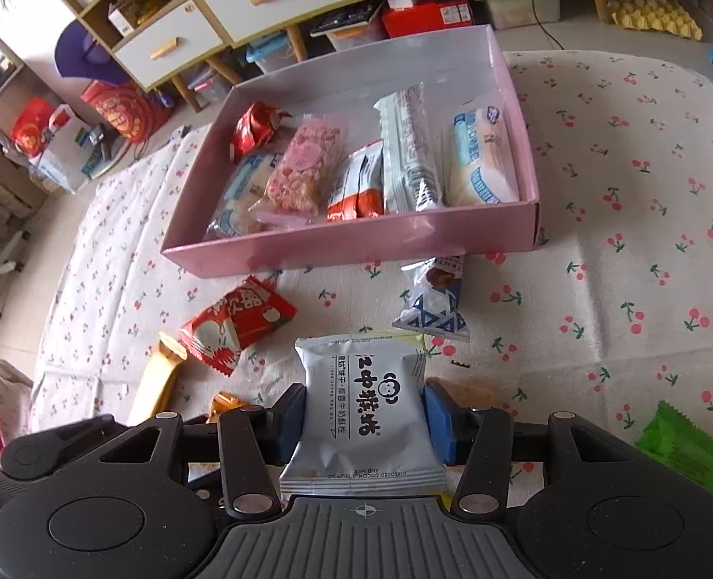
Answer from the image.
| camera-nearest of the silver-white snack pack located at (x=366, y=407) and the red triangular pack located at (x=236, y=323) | silver-white snack pack |
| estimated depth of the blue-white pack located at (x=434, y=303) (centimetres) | 19.8 |
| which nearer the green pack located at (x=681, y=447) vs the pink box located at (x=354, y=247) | green pack |
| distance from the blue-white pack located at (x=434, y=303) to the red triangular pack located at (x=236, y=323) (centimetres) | 12.1 |
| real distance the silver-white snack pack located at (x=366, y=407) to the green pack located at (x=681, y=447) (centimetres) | 13.4 |
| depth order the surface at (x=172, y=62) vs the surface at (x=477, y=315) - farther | surface at (x=172, y=62) |
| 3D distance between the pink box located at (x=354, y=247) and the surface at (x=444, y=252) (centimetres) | 5.3 |
